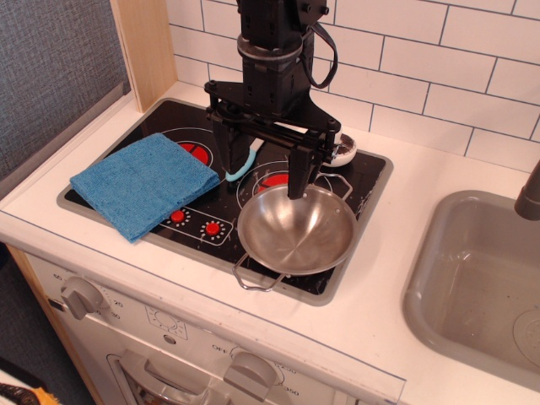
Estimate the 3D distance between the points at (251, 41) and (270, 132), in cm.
6.7
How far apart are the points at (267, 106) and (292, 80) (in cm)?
2.2
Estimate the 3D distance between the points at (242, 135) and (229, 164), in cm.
2.4
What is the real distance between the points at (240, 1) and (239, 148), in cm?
11.7
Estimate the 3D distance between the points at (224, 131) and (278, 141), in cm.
3.9
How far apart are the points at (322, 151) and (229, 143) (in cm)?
7.1
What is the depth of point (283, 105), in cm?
32.8
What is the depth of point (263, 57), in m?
0.30
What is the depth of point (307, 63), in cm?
33.6
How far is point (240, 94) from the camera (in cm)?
34.9
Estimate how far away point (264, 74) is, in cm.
31.3
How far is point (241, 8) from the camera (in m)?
0.29
